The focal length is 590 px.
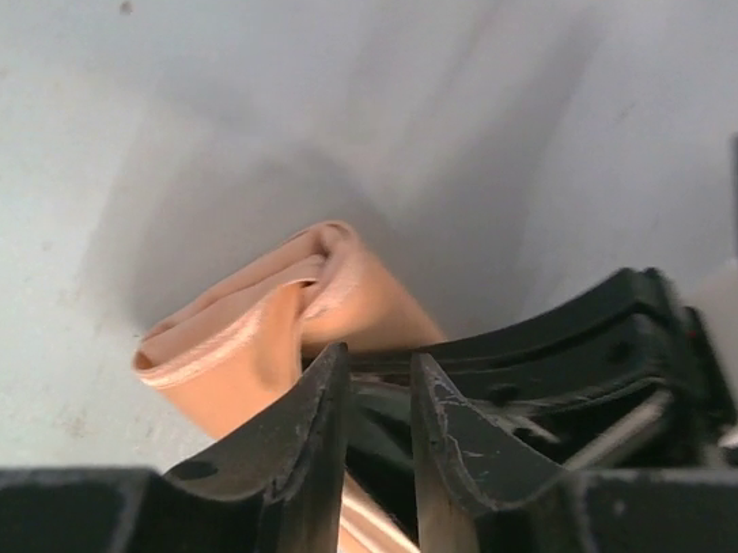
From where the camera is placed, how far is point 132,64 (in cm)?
15.8

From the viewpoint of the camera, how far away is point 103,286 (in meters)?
0.179

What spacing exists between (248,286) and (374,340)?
0.141 feet

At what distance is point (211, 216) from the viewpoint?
7.10 inches

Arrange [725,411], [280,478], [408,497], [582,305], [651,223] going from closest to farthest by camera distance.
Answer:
[280,478] → [725,411] → [582,305] → [408,497] → [651,223]

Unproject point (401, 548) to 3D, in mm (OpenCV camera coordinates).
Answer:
(11, 88, 185)

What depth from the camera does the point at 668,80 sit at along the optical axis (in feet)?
0.678

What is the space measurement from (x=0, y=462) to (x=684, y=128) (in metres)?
0.268

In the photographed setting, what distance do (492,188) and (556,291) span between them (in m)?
0.056

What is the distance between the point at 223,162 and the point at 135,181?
25 mm

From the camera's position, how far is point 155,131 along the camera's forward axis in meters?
0.166

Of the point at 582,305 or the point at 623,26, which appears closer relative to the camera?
the point at 582,305

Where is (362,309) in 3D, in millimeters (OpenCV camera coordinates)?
(-2, 10, 176)

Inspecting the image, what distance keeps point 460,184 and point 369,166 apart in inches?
1.31

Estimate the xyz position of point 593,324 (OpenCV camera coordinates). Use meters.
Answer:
(0.062, 0.013, 0.159)

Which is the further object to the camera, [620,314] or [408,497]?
[408,497]

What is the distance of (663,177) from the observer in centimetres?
22.3

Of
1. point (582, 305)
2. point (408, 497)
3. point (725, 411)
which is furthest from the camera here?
point (408, 497)

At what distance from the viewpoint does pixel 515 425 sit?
15.5cm

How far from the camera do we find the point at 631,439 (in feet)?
0.466

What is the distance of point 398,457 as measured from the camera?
7.22 inches

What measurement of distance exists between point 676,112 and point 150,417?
0.716 feet

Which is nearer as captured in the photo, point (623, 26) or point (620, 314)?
point (620, 314)
